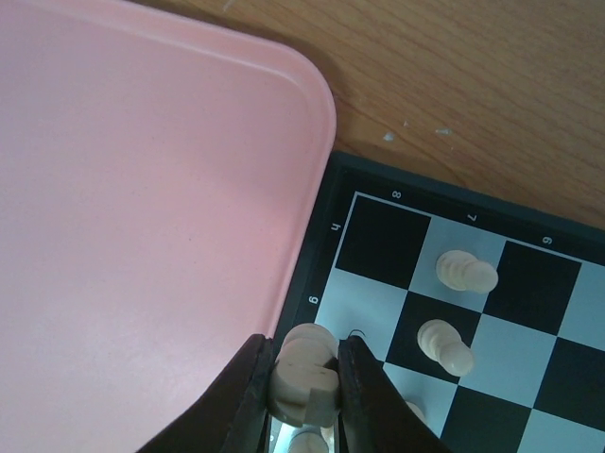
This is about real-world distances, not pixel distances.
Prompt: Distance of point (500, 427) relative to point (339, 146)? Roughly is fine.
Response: Roughly 14 centimetres.

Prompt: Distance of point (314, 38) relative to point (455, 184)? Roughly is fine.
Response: Roughly 9 centimetres.

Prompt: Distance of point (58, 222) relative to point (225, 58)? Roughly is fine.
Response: Roughly 11 centimetres.

